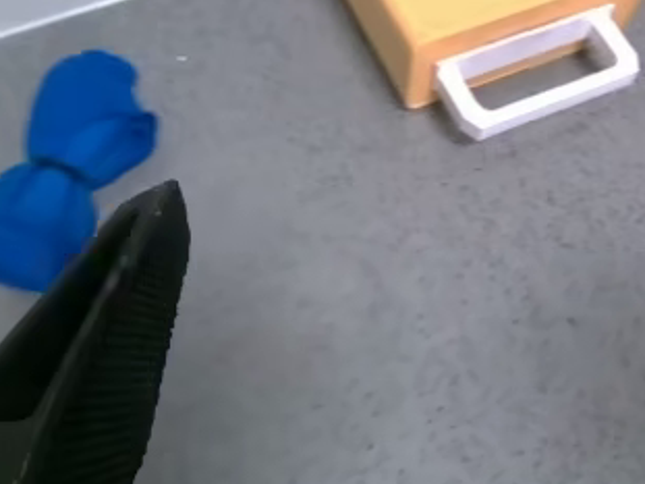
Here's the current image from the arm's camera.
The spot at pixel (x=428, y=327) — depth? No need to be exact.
roughly 44cm
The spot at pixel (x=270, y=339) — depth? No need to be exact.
roughly 44cm
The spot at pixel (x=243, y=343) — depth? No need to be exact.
roughly 44cm
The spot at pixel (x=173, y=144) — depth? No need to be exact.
roughly 51cm
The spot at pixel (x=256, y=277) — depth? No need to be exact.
roughly 46cm
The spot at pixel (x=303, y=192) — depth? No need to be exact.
roughly 49cm
